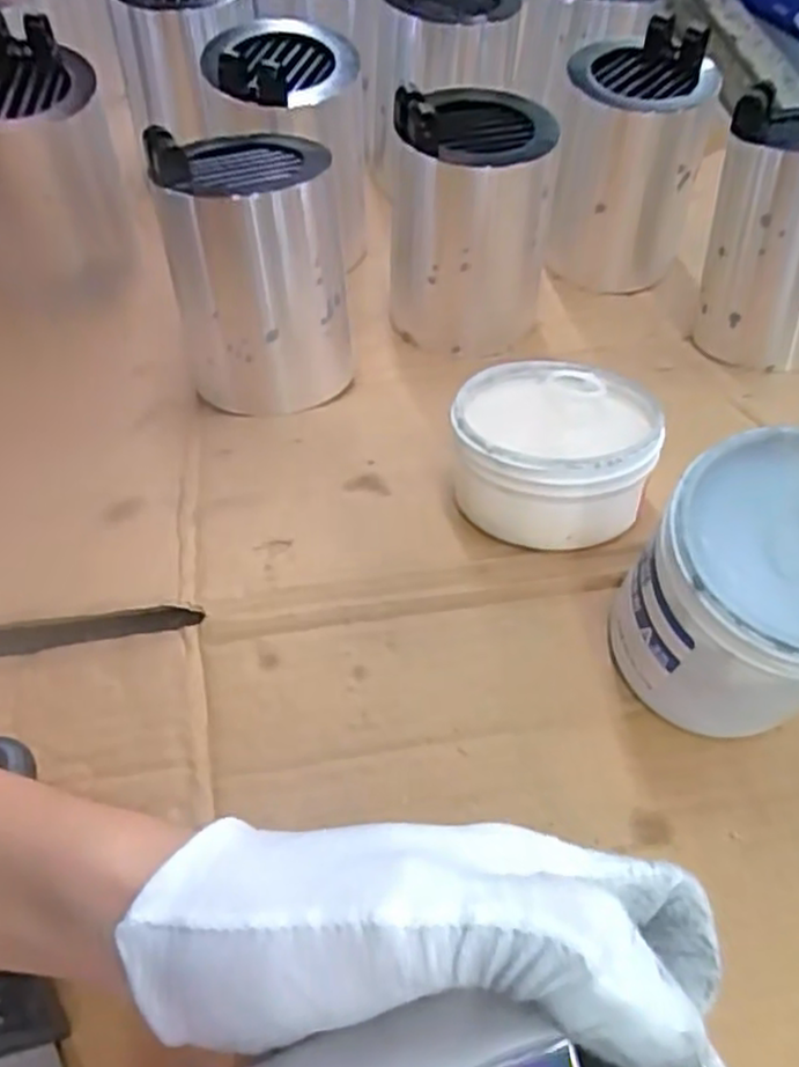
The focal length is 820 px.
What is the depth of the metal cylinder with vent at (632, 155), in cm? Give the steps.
Endpoints: (654, 15), (616, 295)
Real span ≈ 17.4 cm
Apparent span = √((654 - 616)² + (295 - 15)²) = 283 px
Distance = focal length × real span / apparent span = 820 × 17.4 / 283 = 50.4 cm
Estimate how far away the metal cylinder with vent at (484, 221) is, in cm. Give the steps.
Endpoints: (478, 88), (472, 358)
Real span ≈ 15.2 cm
Apparent span = √((478 - 472)² + (358 - 88)²) = 270 px
Distance = focal length × real span / apparent span = 820 × 15.2 / 270 = 46.2 cm
